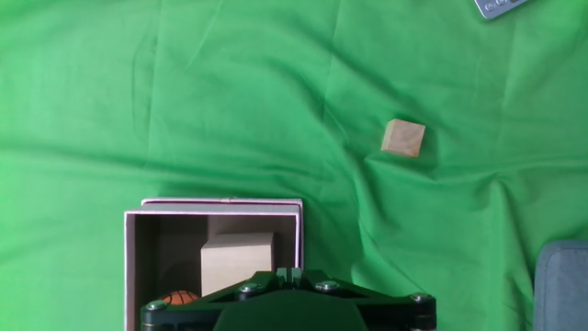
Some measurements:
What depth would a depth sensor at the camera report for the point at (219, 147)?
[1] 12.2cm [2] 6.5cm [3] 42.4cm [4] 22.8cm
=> 3
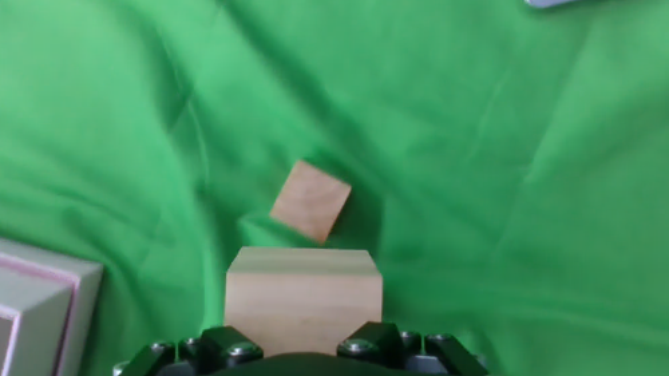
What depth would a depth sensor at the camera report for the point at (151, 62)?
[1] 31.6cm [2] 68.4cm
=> 1
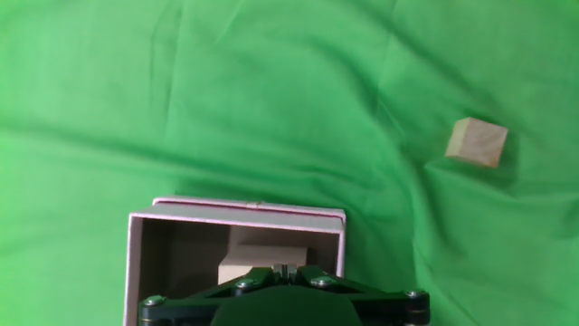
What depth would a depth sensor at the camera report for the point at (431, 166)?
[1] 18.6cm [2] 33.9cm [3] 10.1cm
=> 2
